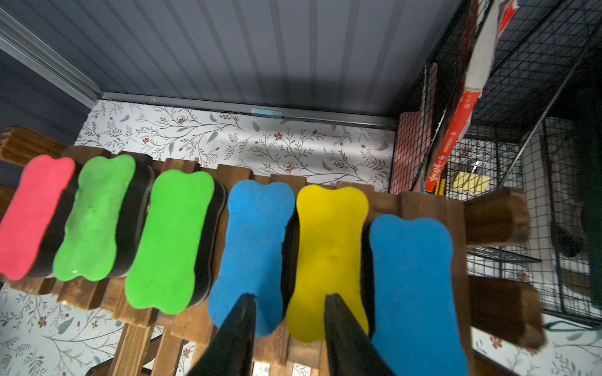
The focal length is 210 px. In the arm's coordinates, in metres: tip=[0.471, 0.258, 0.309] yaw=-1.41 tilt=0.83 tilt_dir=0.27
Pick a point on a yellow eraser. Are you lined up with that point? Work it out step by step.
Yellow eraser: pixel (329, 243)
Spot straight below the gripper: (293, 303)
Gap right in the image ~ 0.017 m
Gap up in the image ~ 0.026 m
Image right, in the arm's axes = (cos(yaw), sin(yaw)) = (cos(-1.41), sin(-1.41)) = (0.160, -0.987)
Image up, in the arm's axes = (-sin(yaw), cos(yaw)) = (0.987, 0.160)
Move = gap right * image right + gap up * image up = 0.017 * (0.160, -0.987) + 0.026 * (0.987, 0.160) = (0.028, -0.013) m
New position = tip + move = (0.471, 0.258) + (0.028, -0.013) = (0.499, 0.245) m
Distance to move = sqrt(0.028**2 + (-0.013)**2) = 0.031 m
Lined up (within 0.02 m)? 0.031 >= 0.02, so no
